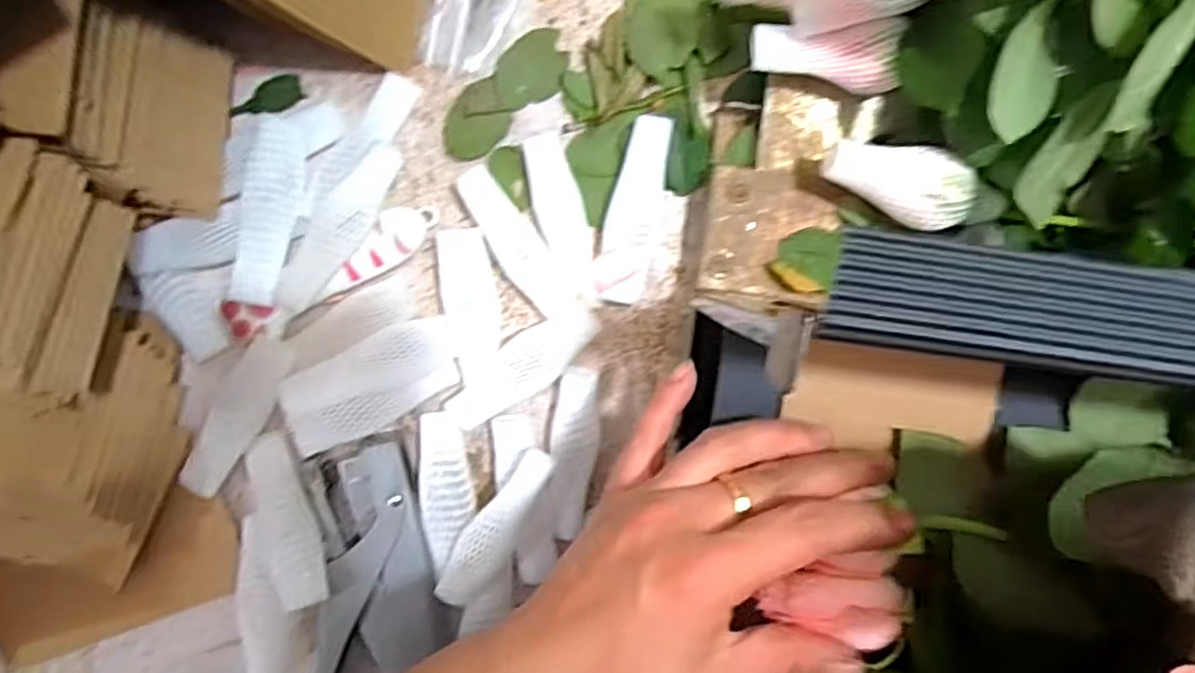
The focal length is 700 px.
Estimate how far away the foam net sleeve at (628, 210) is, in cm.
35.0
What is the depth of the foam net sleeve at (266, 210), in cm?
32.8
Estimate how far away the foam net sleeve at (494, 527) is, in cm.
34.7
